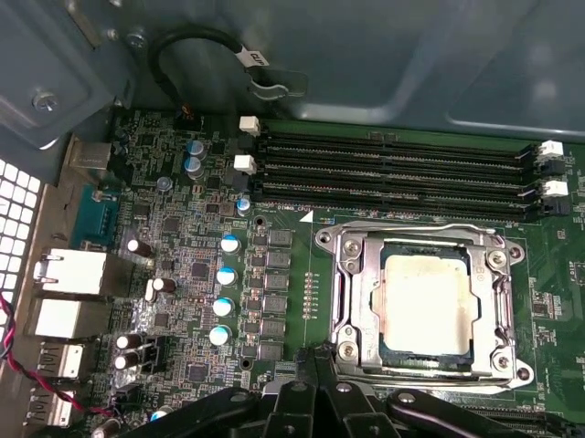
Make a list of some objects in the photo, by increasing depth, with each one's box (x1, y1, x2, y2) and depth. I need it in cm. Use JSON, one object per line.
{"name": "black power cable", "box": [148, 25, 244, 108], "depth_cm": 13.5}
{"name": "brown cylindrical capacitor", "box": [114, 351, 140, 370], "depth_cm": 15.2}
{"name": "brown cylindrical capacitor", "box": [116, 333, 144, 349], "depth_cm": 15.7}
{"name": "blue-topped capacitor", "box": [150, 406, 173, 422], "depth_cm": 15.7}
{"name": "blue-topped capacitor", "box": [209, 325, 231, 346], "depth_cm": 15.8}
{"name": "brown cylindrical capacitor", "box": [153, 277, 176, 293], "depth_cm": 16.0}
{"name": "blue-topped capacitor", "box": [212, 297, 235, 318], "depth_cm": 16.1}
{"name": "blue-topped capacitor", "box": [216, 266, 238, 287], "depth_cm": 16.4}
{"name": "brown cylindrical capacitor", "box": [127, 239, 153, 257], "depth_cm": 16.5}
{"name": "blue-topped capacitor", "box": [220, 235, 241, 255], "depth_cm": 16.8}
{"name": "blue-topped capacitor", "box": [236, 198, 251, 216], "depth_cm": 17.3}
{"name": "blue-topped capacitor", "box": [184, 156, 204, 180], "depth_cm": 17.7}
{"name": "blue-topped capacitor", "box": [186, 140, 207, 161], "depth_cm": 17.9}
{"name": "black memory slot", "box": [252, 186, 525, 222], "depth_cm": 18.1}
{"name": "black memory slot", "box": [262, 170, 534, 204], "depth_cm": 18.3}
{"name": "black memory slot", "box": [264, 154, 523, 185], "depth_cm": 18.4}
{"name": "black memory slot", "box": [263, 133, 525, 168], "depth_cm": 18.7}

